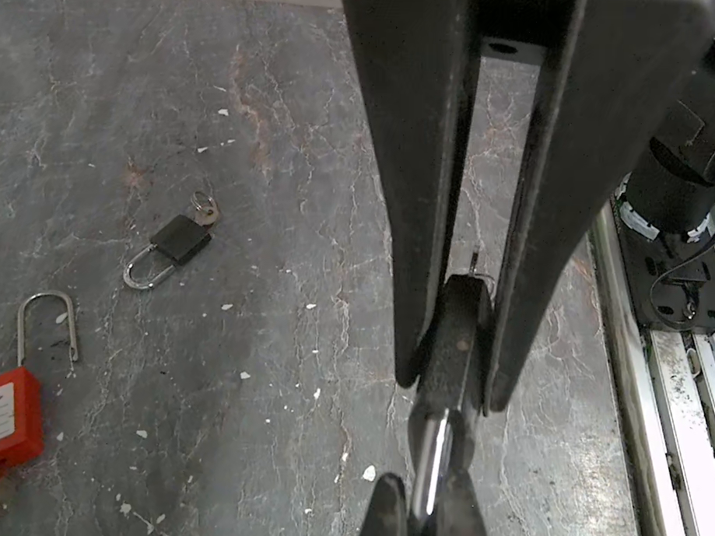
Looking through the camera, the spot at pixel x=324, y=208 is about 423 mm away.
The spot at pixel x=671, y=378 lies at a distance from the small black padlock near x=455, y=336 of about 301 mm.
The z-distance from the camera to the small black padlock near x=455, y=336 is 102 mm.
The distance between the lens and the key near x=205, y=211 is 417 mm.
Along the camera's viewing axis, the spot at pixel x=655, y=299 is 348 mm out.
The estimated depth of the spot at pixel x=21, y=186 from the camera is 446 mm.
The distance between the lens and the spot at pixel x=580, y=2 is 68 mm.
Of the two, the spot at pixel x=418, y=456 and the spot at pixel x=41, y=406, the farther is the spot at pixel x=41, y=406.
